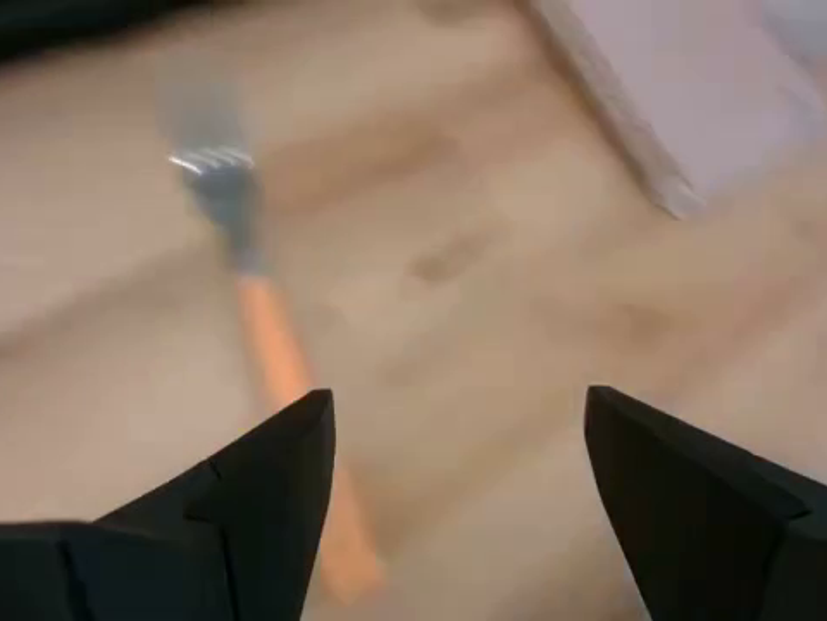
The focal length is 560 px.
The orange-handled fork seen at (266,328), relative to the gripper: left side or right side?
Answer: Left
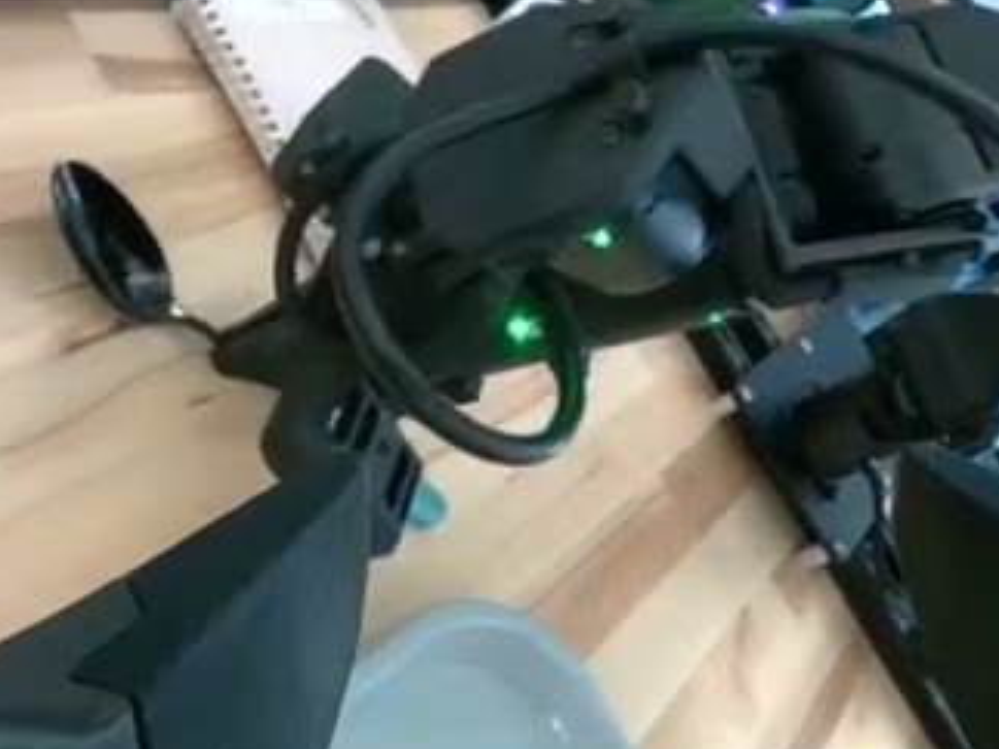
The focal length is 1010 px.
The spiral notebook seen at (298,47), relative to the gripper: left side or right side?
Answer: Left
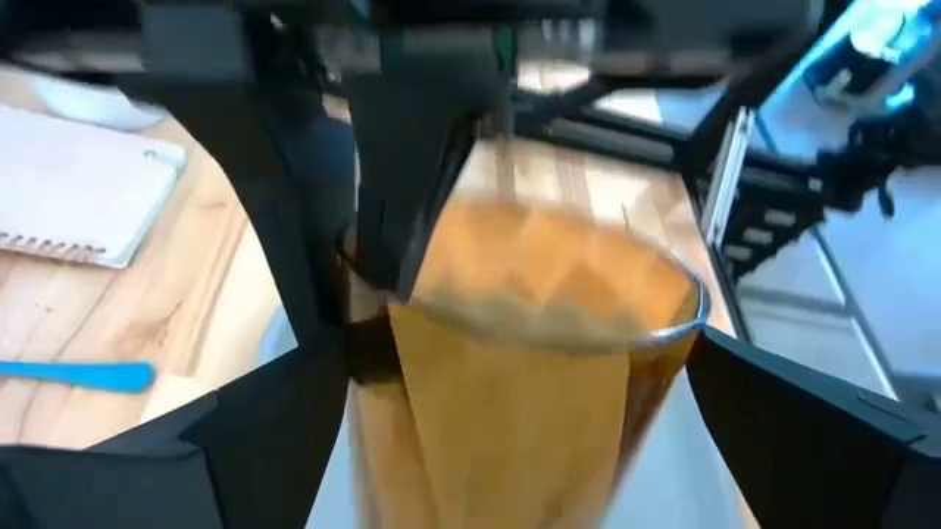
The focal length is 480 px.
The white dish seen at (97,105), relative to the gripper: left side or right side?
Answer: Left
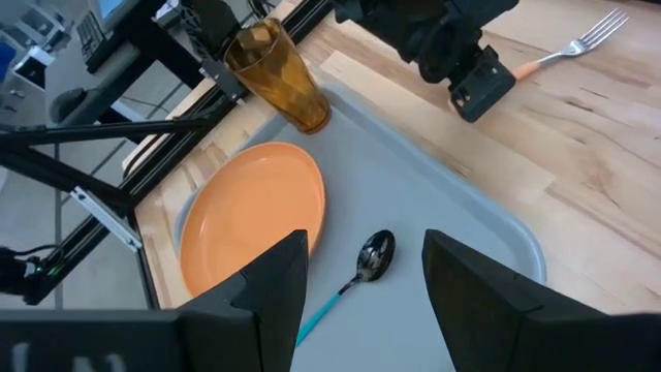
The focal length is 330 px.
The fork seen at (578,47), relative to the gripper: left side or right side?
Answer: Right
